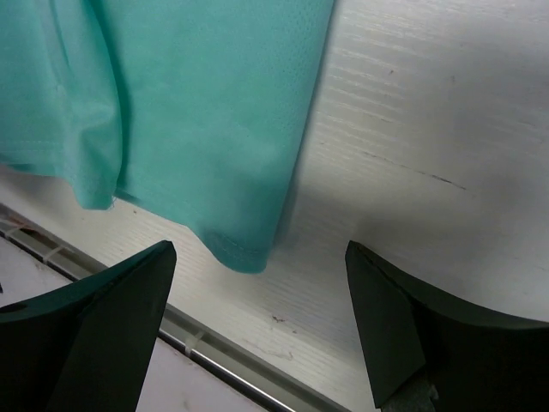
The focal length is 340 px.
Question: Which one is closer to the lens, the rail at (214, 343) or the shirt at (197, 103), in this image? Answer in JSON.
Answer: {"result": "shirt"}

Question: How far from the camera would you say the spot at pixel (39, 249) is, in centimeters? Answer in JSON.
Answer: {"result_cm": 28.9}

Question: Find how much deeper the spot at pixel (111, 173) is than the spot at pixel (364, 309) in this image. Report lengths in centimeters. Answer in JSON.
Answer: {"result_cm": 6.0}

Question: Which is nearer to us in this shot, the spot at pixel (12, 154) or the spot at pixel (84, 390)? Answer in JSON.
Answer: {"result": "spot at pixel (84, 390)"}

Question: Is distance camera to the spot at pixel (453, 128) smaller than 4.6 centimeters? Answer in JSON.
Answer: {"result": false}

